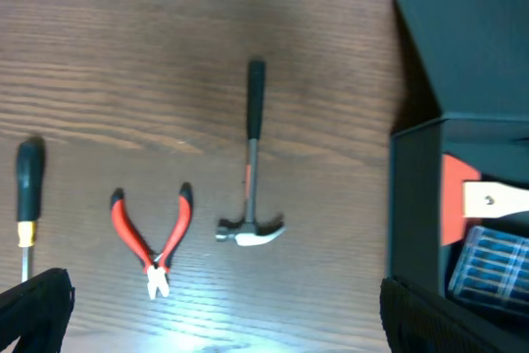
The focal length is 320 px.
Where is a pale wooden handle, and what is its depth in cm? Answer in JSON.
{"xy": [494, 200], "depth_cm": 29.6}
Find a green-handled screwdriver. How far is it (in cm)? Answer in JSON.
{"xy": [30, 155], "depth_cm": 29.9}
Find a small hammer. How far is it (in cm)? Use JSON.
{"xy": [241, 230], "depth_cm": 30.4}
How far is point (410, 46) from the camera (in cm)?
32.7
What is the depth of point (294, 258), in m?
0.313
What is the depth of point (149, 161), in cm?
31.7
